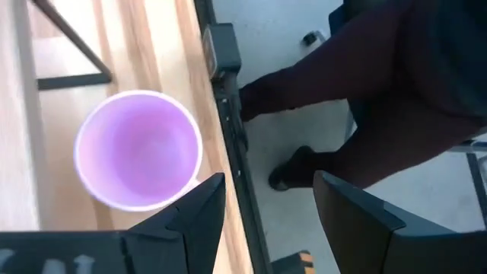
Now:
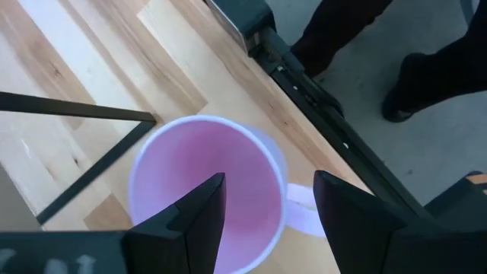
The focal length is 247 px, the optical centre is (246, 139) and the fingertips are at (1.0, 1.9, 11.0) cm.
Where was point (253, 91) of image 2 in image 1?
[198, 103]
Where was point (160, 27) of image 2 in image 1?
[157, 19]
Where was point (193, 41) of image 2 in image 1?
[176, 46]
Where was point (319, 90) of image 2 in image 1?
[241, 128]
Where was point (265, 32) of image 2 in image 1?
[230, 74]
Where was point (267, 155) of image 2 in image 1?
[198, 156]
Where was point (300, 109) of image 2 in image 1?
[223, 132]
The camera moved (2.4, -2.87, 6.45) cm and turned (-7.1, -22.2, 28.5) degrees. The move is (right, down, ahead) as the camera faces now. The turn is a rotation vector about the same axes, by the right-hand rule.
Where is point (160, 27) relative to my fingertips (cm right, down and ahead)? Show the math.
Same point in image 1: (157, 19)
Lens distortion: small
With the camera's turn undone = (157, 19) rotated by (7.1, 22.2, -28.5) degrees = (200, 27)
Parallax in x = 200 - 160 = 40 px
Pixels from centre = 200 - 246 = -46 px
Depth = (focal length × move right - pixels from centre × move ahead) / parallax = (247 × 2.4 - (-46) × 6.45) / 40 = (592.8 - (-296.7)) / 40 = 889.5 / 40 = 22.2 cm
Right of the camera = (x - centre x) × depth / focal length = (160 - 246) × 22.2 / 247 = -7.7 cm
Down from the camera = (y - centre y) × depth / focal length = (27 - 139) × 22.2 / 247 = -10.1 cm
Offset = (right, down, depth) - fingertips = (-7.7, -10.1, 22.2) - (1.0, 1.9, 11.0) = (-8.7, -12.0, 11.2) cm
Between the fingers? no
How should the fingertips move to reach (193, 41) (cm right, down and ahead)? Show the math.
Same point in image 1: (176, 46)
Lens distortion: small
With the camera's turn undone = (176, 46) rotated by (7.1, 22.2, -28.5) degrees = (226, 39)
Parallax in x = 226 - 193 = 33 px
Pixels from centre = 226 - 246 = -20 px
Depth = (focal length × move right - pixels from centre × move ahead) / parallax = (247 × 2.4 - (-20) × 6.45) / 33 = (592.8 - (-129)) / 33 = 721.8 / 33 = 21.9 cm
Right of the camera = (x - centre x) × depth / focal length = (193 - 246) × 21.9 / 247 = -4.7 cm
Down from the camera = (y - centre y) × depth / focal length = (41 - 139) × 21.9 / 247 = -8.7 cm
Offset = (right, down, depth) - fingertips = (-4.7, -8.7, 21.9) - (1.0, 1.9, 11.0) = (-5.7, -10.6, 10.9) cm
Between the fingers? no
